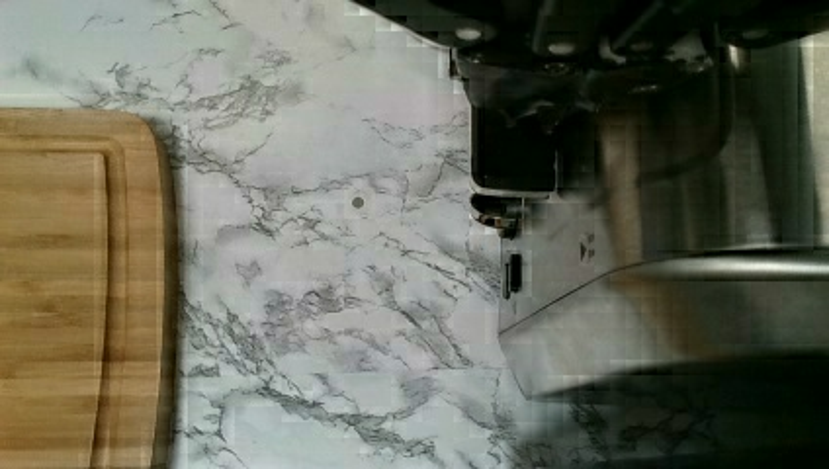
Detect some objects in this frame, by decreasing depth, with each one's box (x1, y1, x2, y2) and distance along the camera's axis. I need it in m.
- wooden cutting board: [0, 109, 178, 469], 0.277 m
- silver metal appliance: [501, 41, 829, 399], 0.137 m

